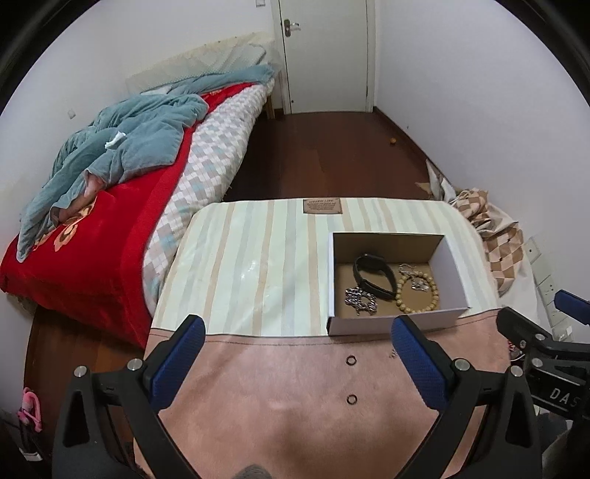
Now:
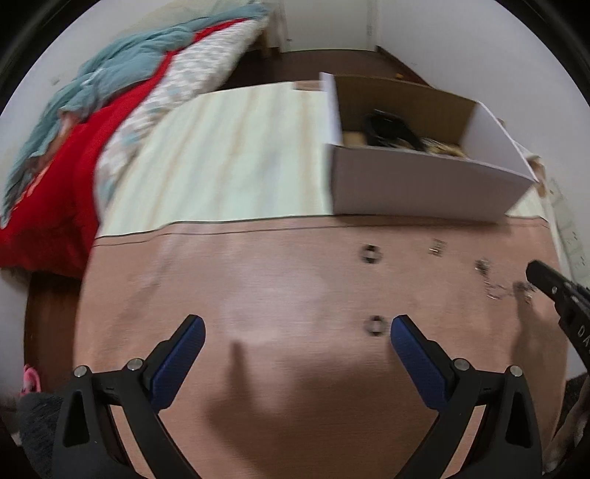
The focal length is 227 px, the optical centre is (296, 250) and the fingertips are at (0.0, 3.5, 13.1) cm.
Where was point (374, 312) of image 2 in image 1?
[351, 392]
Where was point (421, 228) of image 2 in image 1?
[385, 341]
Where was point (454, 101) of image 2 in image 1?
[425, 238]
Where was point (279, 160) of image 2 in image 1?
[295, 292]
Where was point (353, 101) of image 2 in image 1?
[347, 251]
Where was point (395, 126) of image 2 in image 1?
[378, 263]
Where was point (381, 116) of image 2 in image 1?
[367, 258]
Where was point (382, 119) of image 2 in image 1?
[368, 260]
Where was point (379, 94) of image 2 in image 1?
[367, 242]
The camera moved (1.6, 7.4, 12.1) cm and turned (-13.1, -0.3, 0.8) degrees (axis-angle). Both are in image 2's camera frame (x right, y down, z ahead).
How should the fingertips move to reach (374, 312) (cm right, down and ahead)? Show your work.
Same point in image 1: (351, 392)
Lens distortion: too large to triangulate
Estimated depth ≈ 14.4 cm
Right of the camera ≈ 5.3 cm
Down from the camera ≈ 4.3 cm
Offset = (right, down, depth) − fingertips = (5.3, 4.3, 14.4) − (0.0, 3.5, 13.1) = (5.3, 0.8, 1.3) cm
Is that point where the fingertips would close? no
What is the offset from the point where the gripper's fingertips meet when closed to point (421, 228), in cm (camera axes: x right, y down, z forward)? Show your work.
Same point in image 1: (385, 341)
Lens distortion: too large to triangulate
Estimated depth ≈ 16.7 cm
Right of the camera ≈ 10.3 cm
Down from the camera ≈ -1.8 cm
Offset = (right, down, depth) − fingertips = (10.3, -1.8, 16.7) − (0.0, 3.5, 13.1) = (10.3, -5.3, 3.6) cm
Is that point where the fingertips would close? no
